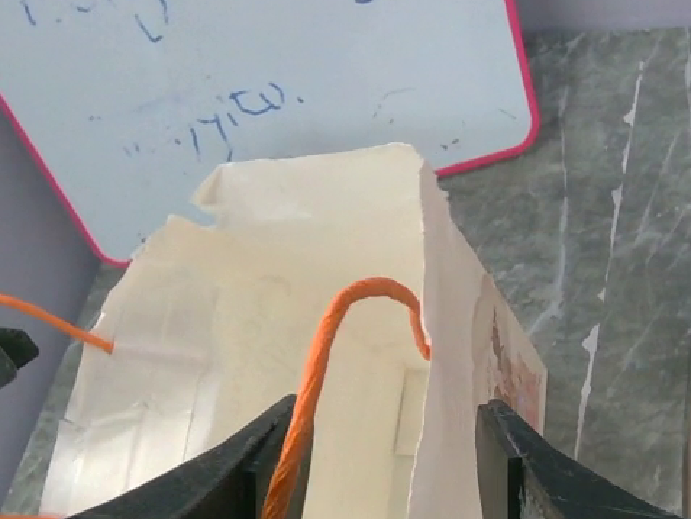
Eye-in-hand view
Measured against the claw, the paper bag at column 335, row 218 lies left.
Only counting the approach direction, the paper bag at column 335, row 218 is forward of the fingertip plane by 124 millimetres.
